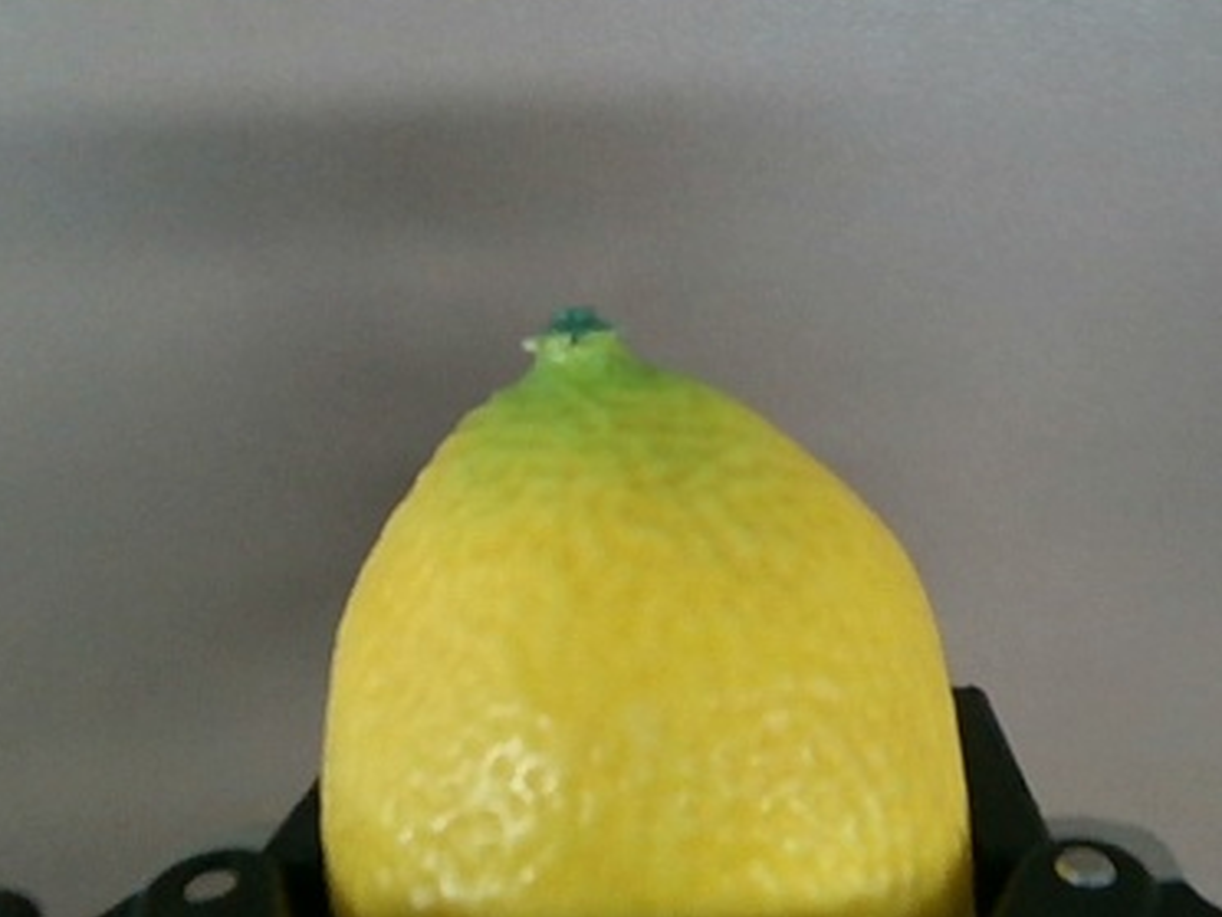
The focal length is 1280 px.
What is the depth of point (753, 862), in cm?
9.7
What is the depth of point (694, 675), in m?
0.101
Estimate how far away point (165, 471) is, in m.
0.286
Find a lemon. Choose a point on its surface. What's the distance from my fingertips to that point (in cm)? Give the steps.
Where the fingertips would meet: at (686, 734), depth ≈ 16.4 cm
Lemon: at (648, 783), depth ≈ 9.7 cm
Ahead = object depth − fingertip depth = 9.7 − 16.4 = -6.7 cm
Right of the fingertips ≈ 0.2 cm
Down from the fingertips ≈ -2.1 cm
Total distance = √(ahead² + right² + down²) = √((-6.7)² + 0.2² + (-2.1)²) = 7.0 cm
